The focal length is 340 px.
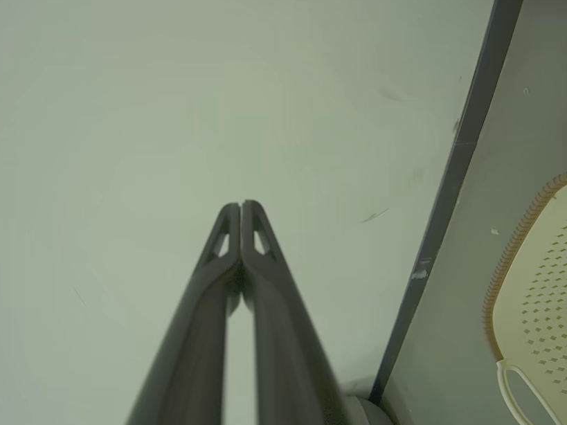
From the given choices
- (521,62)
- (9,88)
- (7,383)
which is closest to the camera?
(9,88)

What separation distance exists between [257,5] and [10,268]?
2.103 ft

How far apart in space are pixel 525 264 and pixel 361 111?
11.88 inches

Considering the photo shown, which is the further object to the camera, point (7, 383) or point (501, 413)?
point (7, 383)

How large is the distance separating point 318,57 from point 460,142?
12.65 inches

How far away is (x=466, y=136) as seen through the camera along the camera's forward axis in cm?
65.6

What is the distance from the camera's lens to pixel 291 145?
590 mm

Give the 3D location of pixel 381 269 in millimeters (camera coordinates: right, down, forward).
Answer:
(228, 133, 864)

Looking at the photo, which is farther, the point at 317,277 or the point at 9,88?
the point at 317,277

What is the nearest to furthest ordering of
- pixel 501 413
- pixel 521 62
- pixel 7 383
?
pixel 521 62, pixel 501 413, pixel 7 383

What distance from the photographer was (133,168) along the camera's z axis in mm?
545

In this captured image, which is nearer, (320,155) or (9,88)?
(9,88)

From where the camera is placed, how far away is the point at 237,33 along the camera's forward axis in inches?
17.92

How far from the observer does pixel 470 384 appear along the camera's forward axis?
2.550 feet

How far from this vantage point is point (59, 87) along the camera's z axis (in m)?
0.434

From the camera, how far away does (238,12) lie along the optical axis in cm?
43.8

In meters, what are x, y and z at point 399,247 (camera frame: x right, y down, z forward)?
(0.256, 0.077, 0.824)

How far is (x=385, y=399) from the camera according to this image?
3.957 feet

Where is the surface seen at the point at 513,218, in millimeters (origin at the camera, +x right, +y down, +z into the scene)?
(366, 8, 616)

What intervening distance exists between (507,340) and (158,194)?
547 millimetres

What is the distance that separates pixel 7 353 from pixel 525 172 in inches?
44.74

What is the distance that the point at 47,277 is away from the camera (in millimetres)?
631

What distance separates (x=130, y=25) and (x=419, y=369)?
1.020 m
